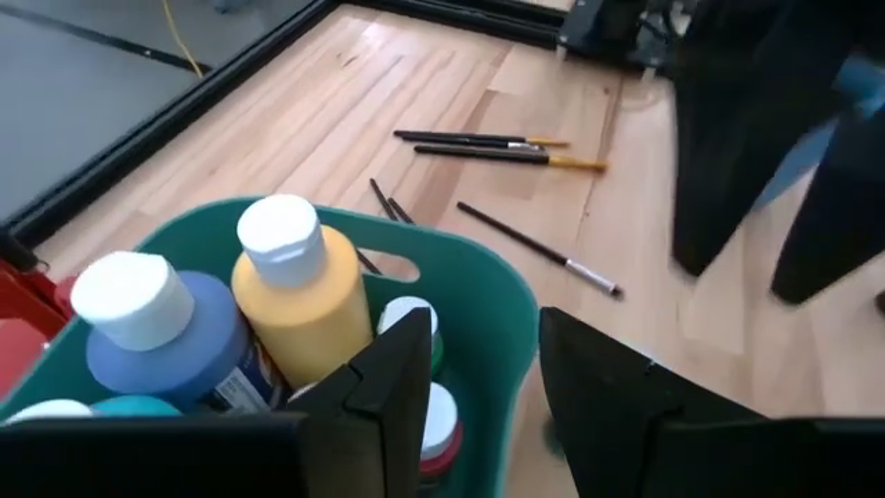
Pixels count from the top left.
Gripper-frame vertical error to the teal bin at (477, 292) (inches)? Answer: down: 1.6 in
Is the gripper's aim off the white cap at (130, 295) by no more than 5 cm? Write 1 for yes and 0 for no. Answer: 0
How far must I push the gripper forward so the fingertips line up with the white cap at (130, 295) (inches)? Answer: ~1.0 in
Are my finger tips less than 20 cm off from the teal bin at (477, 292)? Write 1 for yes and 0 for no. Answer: 1
